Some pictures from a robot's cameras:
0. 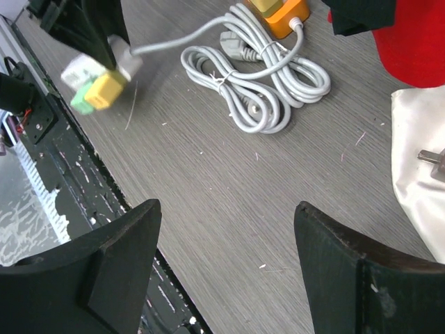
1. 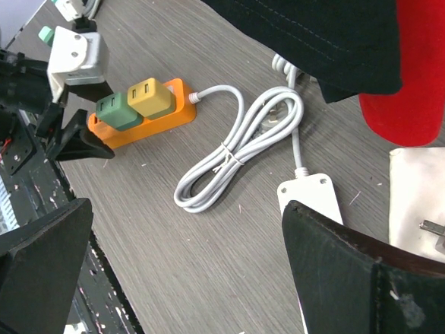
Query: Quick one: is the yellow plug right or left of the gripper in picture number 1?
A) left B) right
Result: A
